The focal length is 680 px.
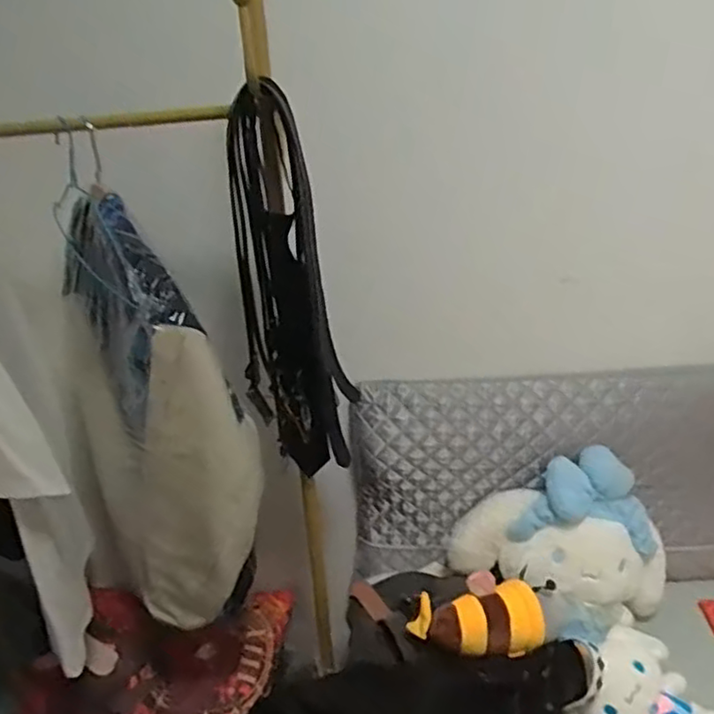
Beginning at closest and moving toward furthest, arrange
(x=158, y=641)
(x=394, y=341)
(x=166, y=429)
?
1. (x=166, y=429)
2. (x=394, y=341)
3. (x=158, y=641)

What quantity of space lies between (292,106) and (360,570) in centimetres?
98.3

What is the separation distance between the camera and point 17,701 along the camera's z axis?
142.1cm

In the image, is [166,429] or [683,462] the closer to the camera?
[166,429]

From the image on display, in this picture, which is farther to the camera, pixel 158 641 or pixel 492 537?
pixel 158 641

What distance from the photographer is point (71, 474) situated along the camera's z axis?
58.85 inches

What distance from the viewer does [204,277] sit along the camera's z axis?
117.8cm

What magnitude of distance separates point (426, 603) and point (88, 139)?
0.877 metres

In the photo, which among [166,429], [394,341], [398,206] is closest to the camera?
[166,429]

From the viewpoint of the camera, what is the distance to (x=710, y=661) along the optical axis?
130.3cm

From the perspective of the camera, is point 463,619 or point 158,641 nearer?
point 463,619

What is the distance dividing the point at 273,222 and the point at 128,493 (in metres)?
0.732

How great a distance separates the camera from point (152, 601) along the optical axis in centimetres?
111.6

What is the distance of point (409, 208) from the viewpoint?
112.5 cm

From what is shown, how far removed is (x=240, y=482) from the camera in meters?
1.024

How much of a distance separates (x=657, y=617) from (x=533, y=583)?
35.0 cm

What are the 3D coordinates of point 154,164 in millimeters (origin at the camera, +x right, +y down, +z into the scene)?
(-306, -290, 1033)

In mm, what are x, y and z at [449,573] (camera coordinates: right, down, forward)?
(189, 444, 1398)

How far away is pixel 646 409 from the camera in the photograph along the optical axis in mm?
1328

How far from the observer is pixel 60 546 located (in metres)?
1.204

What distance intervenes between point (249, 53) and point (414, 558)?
102.9 centimetres

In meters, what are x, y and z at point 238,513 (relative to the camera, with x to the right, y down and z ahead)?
(-0.181, 0.239, 1.041)

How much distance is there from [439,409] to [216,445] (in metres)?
0.497
